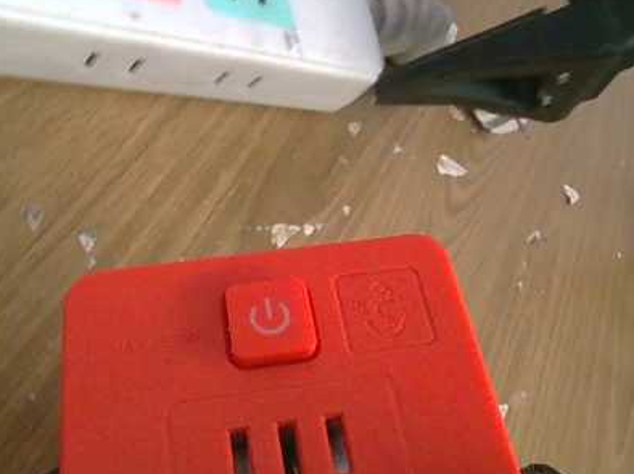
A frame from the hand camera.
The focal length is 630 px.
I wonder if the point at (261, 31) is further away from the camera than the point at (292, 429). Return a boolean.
true
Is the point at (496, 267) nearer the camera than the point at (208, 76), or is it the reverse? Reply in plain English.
Should be the point at (208, 76).
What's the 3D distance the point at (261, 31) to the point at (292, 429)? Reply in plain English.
About 14.3 centimeters.
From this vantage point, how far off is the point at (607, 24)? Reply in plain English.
Estimated at 20.4 centimeters.
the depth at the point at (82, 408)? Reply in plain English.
Approximately 7.9 centimeters.
